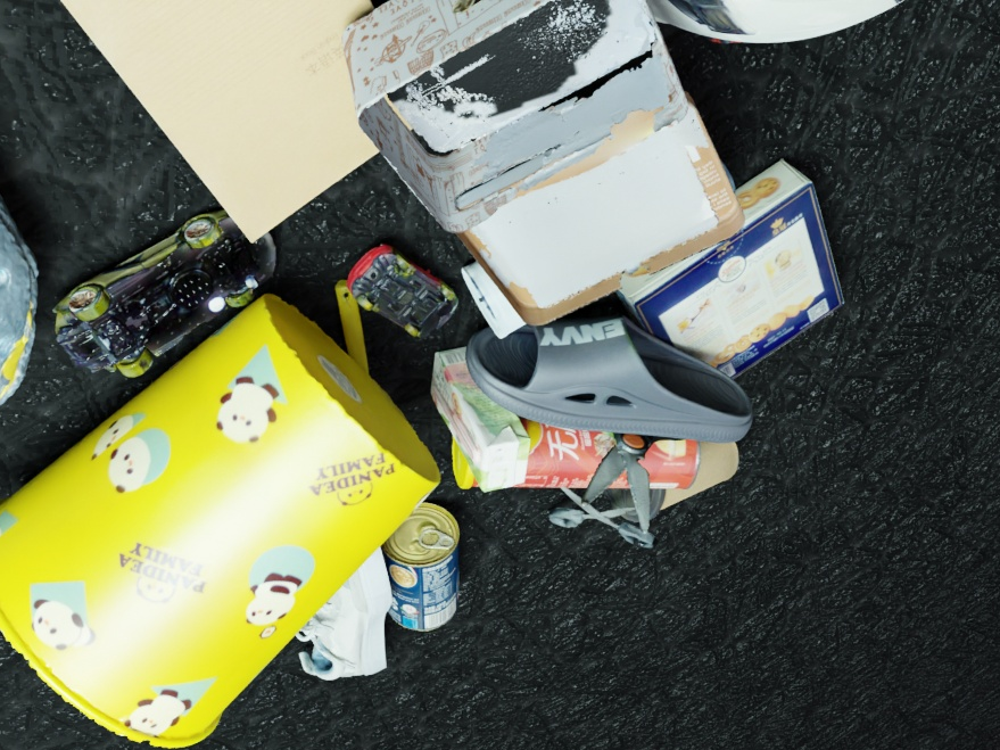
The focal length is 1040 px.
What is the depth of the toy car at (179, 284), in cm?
71.1
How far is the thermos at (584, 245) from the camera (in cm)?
82.2
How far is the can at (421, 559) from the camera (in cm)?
101.1
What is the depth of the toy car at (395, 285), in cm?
80.2
